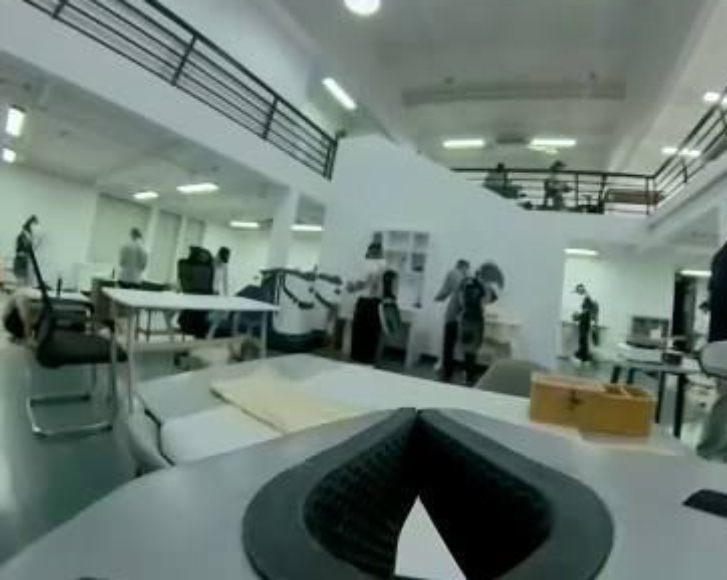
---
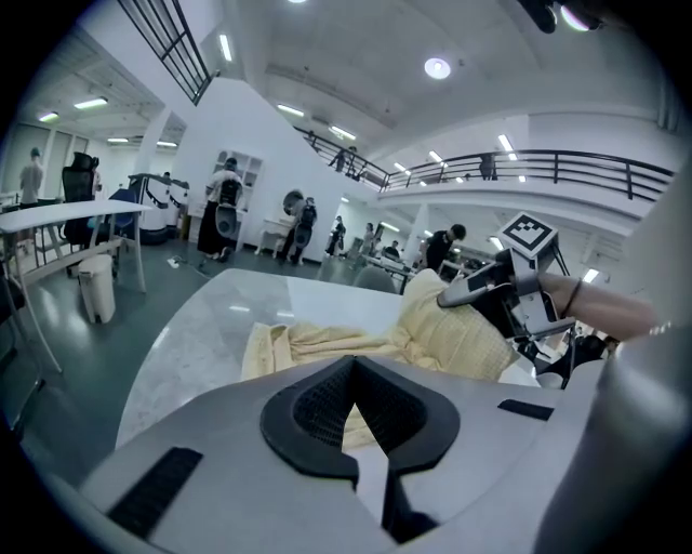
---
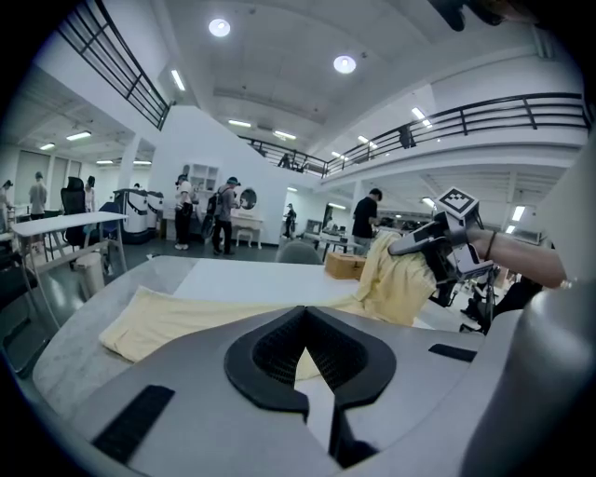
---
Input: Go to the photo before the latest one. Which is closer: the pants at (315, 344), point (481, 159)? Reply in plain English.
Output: It's the pants at (315, 344).
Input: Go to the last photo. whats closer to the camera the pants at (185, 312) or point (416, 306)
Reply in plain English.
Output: It's point (416, 306).
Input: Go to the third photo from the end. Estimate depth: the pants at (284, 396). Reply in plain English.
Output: 0.70m.
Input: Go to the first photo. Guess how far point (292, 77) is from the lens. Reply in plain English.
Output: The camera is 4.51m from point (292, 77).
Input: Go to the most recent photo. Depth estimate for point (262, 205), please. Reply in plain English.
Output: 3.83m from the camera.
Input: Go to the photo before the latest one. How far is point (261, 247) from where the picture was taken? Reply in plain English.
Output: Looks like 3.14m.
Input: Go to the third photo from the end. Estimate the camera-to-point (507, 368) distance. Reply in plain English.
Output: Close to 1.09m.
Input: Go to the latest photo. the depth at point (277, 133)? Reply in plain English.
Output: About 6.98m from the camera.
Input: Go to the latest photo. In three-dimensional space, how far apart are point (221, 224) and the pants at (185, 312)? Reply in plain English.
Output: They're about 2.75m apart.
